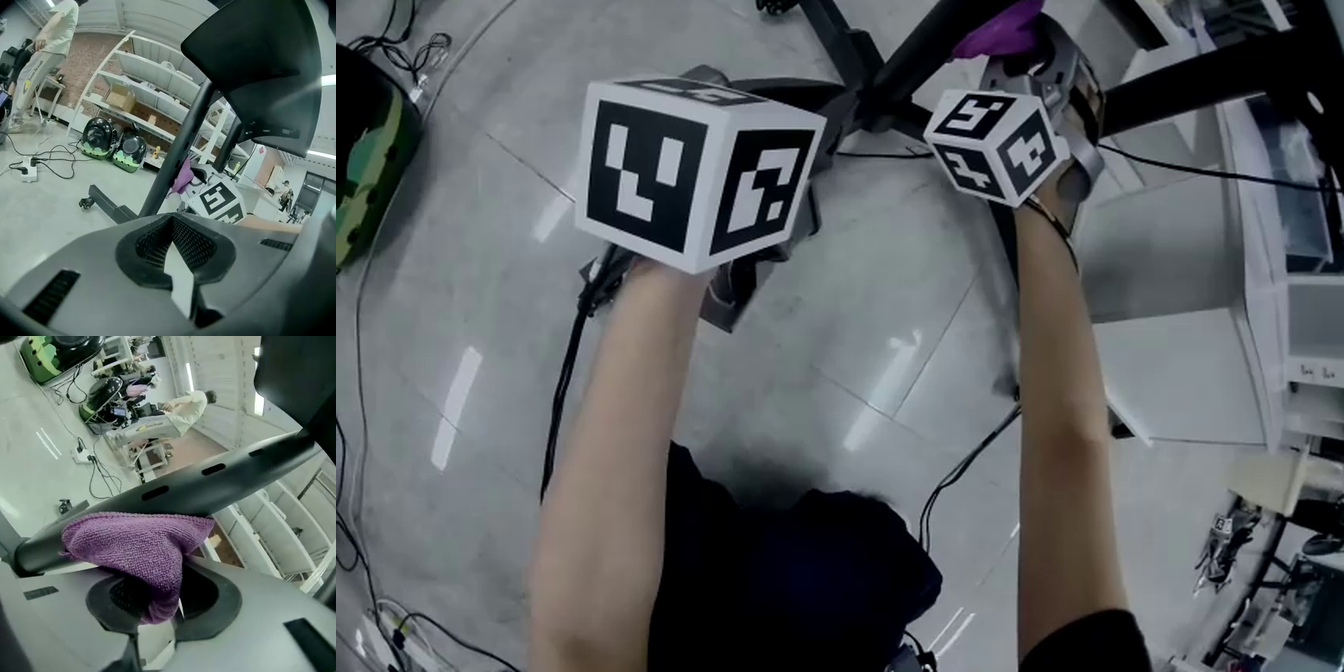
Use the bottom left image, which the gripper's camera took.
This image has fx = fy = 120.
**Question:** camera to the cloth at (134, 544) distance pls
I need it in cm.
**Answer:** Approximately 6.9 cm.

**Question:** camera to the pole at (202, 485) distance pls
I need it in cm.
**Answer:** Approximately 8.0 cm.

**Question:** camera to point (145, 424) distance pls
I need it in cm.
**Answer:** Approximately 121.0 cm.

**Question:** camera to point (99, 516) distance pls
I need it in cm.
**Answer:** Approximately 7.6 cm.

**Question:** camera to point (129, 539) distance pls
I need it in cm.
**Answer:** Approximately 6.9 cm.

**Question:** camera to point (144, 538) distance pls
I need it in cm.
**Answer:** Approximately 7.2 cm.

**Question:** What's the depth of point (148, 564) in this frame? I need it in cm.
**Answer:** About 6.3 cm from the camera.

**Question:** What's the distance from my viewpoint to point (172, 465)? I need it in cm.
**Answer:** It's about 294.9 cm away.

